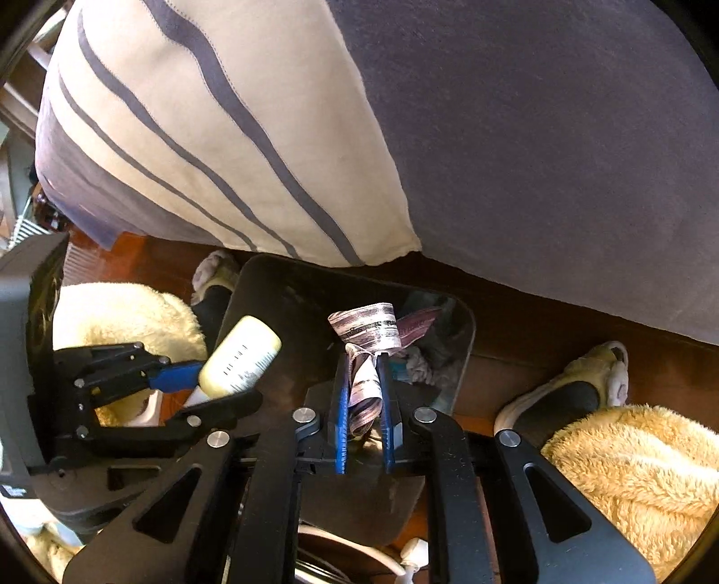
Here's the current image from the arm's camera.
Could you figure out which of pixel x=188, y=319 and the bin at pixel x=279, y=288 is farther away?
=> pixel x=188, y=319
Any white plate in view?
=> no
how far away is the bottle from the camera in this shot
=> 14.7 centimetres
